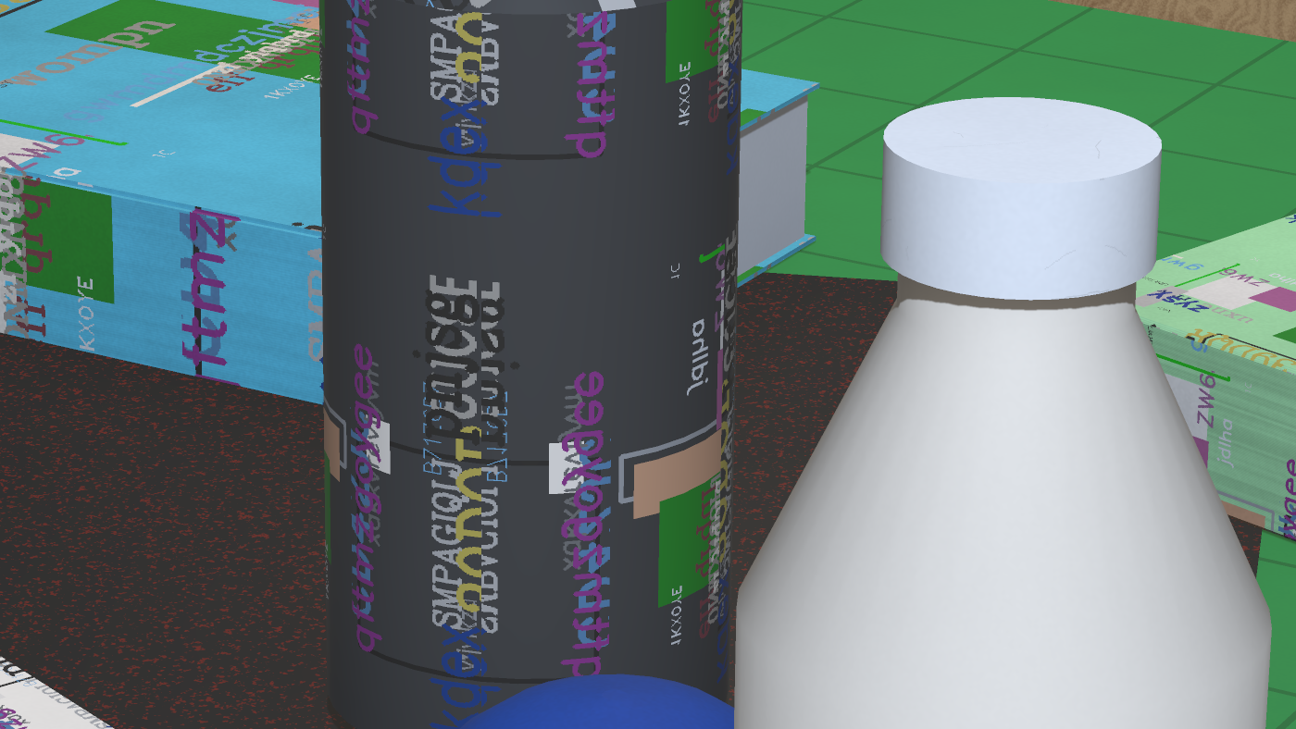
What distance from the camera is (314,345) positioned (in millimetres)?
954

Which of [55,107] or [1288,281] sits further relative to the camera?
[55,107]

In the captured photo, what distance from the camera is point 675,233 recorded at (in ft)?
2.527

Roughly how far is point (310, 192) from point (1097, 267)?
456 mm

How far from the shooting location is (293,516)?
35.63 inches

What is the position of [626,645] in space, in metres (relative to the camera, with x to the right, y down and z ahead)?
(-0.003, 0.045, 0.789)

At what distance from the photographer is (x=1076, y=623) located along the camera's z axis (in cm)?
52.8

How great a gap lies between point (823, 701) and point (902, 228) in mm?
52

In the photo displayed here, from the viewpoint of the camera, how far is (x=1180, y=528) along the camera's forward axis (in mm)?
536

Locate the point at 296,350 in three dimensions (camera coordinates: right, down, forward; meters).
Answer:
(-0.068, -0.003, 0.957)

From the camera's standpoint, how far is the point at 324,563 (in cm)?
88.5

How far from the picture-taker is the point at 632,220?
76.4 cm

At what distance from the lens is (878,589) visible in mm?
532

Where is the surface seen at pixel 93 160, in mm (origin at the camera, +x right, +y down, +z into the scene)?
(-110, -41, 985)

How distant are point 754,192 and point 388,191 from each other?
0.879 feet

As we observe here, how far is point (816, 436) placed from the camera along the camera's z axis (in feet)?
3.102

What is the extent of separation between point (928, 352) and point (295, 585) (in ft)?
1.170

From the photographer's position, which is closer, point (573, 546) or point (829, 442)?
point (829, 442)

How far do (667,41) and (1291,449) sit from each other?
18.8cm

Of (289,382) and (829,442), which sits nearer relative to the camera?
(829,442)

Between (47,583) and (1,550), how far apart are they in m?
0.017

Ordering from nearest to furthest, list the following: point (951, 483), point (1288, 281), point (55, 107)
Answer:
1. point (951, 483)
2. point (1288, 281)
3. point (55, 107)

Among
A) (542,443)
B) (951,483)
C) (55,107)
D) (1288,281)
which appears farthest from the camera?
(55,107)
